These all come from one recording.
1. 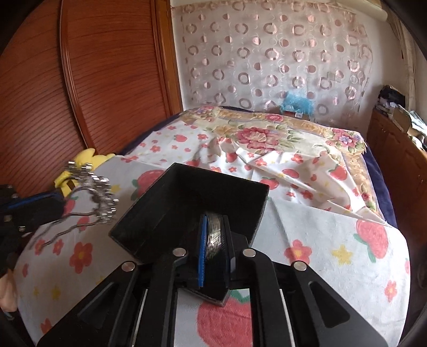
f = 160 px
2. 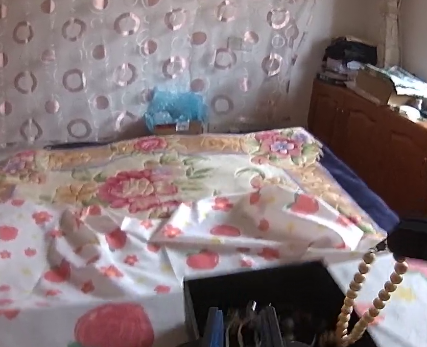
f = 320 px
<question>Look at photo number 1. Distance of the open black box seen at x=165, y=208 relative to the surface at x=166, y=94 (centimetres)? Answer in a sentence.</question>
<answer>My estimate is 117.6 cm.</answer>
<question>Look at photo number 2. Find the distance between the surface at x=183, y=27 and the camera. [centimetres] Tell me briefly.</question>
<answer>180.4 cm.</answer>
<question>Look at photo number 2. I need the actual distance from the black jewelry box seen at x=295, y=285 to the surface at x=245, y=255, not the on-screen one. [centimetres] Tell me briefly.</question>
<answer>Looks like 47.6 cm.</answer>
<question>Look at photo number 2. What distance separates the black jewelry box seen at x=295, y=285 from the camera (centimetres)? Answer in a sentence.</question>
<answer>The depth is 26.0 cm.</answer>
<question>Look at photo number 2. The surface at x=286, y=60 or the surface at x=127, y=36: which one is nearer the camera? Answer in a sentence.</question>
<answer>The surface at x=127, y=36 is the nearer one.</answer>
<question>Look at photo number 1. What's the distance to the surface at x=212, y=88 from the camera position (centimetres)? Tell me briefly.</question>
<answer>Close to 184.0 cm.</answer>
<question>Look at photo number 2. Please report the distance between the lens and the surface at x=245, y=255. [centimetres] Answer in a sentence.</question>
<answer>I'd say 72.6 cm.</answer>
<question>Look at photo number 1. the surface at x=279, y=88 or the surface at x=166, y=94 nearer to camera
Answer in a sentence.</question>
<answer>The surface at x=166, y=94 is closer to the camera.</answer>
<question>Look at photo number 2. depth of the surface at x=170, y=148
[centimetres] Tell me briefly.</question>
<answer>Looks like 128.2 cm.</answer>
